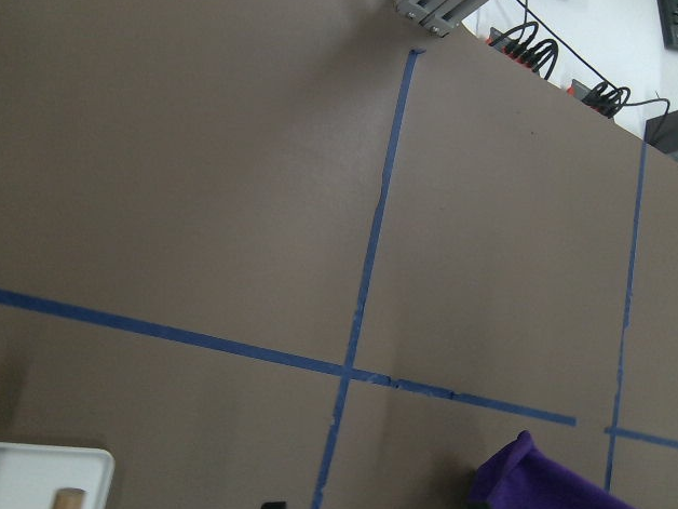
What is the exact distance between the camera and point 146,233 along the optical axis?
0.396 m

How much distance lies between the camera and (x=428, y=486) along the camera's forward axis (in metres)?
0.494

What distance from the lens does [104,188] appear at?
38.5cm

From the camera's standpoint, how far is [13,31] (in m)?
0.367

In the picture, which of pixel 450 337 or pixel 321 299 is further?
pixel 450 337

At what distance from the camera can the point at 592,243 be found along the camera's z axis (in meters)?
0.643

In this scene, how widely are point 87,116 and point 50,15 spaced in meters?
0.080

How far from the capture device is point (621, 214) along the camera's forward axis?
67.6cm

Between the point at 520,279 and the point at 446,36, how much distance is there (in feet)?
0.941

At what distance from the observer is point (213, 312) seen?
414 millimetres

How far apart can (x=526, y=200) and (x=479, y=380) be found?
0.219 meters

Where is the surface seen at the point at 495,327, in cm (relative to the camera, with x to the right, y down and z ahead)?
(17.2, 8.1, 55.3)

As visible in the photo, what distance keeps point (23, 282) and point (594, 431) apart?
0.627 metres

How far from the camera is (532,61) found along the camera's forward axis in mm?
708

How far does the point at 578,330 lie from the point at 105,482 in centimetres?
53.2

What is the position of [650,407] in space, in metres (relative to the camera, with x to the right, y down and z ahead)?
(0.417, 0.205, 0.668)

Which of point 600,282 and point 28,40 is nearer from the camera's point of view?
point 28,40

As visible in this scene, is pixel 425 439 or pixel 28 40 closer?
pixel 28 40

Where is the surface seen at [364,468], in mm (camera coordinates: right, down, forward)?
(23, 198, 464)

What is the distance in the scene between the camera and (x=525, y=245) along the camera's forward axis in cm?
58.6

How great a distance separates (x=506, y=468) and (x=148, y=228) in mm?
408

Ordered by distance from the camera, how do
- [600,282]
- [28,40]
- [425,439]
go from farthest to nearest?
1. [600,282]
2. [425,439]
3. [28,40]

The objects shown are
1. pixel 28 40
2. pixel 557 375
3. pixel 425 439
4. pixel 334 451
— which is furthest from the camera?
pixel 557 375
